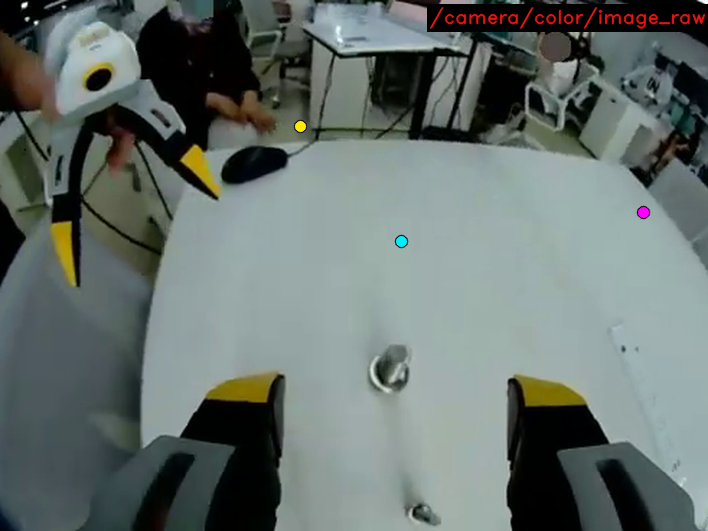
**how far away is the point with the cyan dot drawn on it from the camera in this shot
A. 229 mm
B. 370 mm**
B

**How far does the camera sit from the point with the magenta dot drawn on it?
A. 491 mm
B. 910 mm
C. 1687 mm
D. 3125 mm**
A

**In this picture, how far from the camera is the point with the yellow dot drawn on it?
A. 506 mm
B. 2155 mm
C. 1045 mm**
B

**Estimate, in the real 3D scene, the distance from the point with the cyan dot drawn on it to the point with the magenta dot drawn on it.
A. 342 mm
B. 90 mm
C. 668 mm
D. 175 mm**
C

